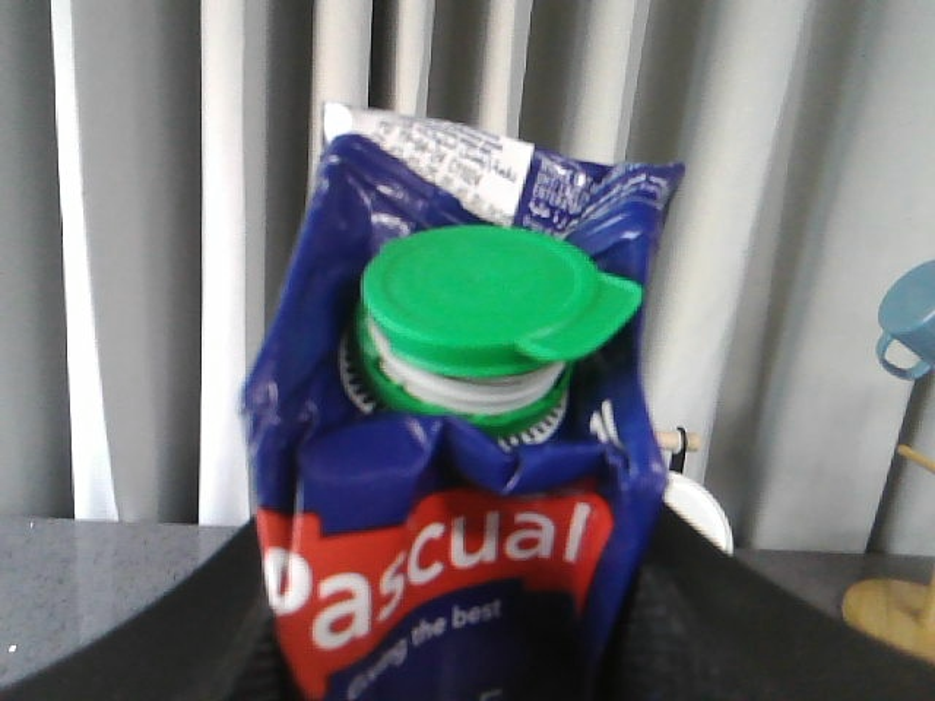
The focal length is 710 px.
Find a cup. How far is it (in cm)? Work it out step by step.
Position in the image: (907, 307)
Endpoints: (905, 273), (905, 378)
Size in the image = 378 − 273 = 105 px
Real size ≈ 8.1 cm
Depth = focal length × real size / size in the image = 710 × 8.1 / 105 = 54.8 cm
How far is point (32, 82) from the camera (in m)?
0.552
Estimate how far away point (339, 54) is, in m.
0.531
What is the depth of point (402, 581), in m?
0.077
